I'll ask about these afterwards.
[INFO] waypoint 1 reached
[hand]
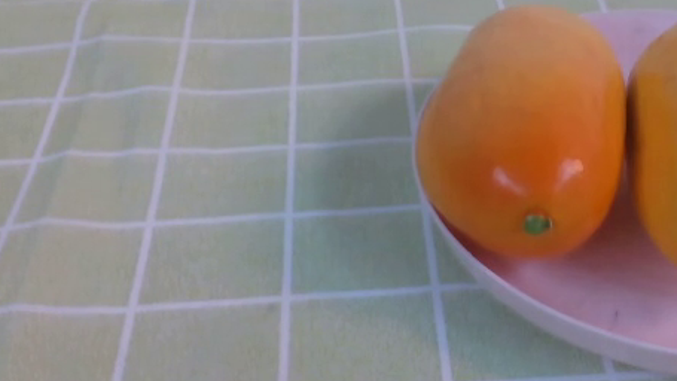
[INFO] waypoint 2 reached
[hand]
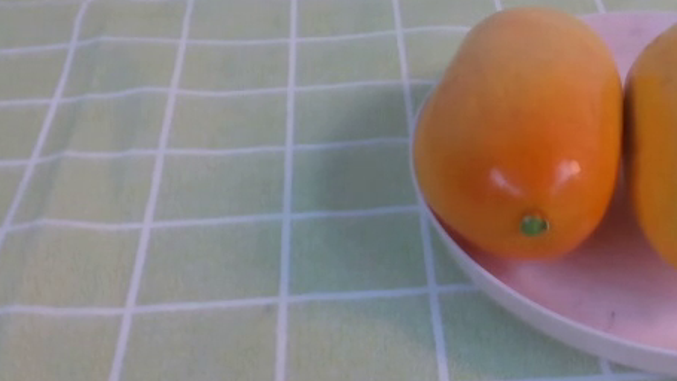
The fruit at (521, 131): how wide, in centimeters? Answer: About 6.5 cm.
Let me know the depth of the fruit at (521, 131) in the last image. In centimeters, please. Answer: 25.6 cm from the camera.
